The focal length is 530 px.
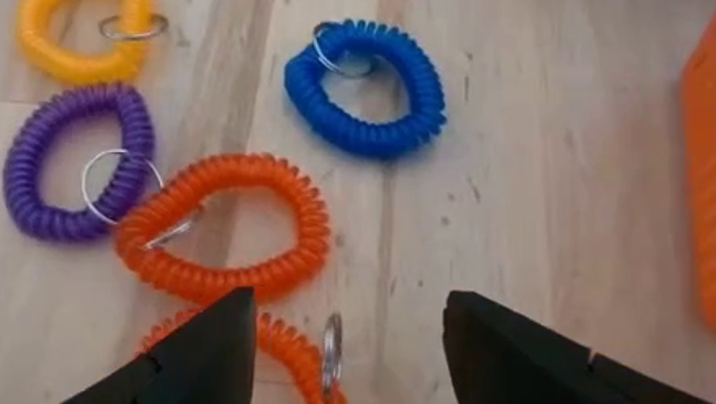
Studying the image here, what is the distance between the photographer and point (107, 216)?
14.6cm

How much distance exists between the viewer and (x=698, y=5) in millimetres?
205

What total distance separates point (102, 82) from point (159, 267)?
0.070 meters

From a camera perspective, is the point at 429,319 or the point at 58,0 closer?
the point at 429,319

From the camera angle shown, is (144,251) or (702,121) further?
(702,121)

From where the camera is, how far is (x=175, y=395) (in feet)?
0.194

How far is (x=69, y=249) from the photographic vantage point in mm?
147

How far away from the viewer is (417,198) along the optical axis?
0.164 meters

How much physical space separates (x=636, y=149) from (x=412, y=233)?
7.8cm

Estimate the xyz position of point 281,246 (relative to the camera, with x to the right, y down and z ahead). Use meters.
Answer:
(-0.023, 0.013, 0.153)

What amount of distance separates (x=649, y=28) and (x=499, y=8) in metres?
0.053

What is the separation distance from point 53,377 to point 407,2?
169 millimetres

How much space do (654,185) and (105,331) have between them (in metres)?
0.169

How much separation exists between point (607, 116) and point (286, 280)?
0.388ft

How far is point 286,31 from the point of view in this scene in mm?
187

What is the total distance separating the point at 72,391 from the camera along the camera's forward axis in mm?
131

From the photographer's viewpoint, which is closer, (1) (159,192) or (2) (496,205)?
(1) (159,192)

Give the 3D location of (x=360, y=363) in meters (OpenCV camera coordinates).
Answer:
(0.000, 0.044, 0.142)

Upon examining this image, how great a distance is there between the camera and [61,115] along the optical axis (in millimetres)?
158

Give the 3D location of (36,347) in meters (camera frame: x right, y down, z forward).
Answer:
(-0.089, 0.040, 0.135)

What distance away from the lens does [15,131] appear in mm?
161
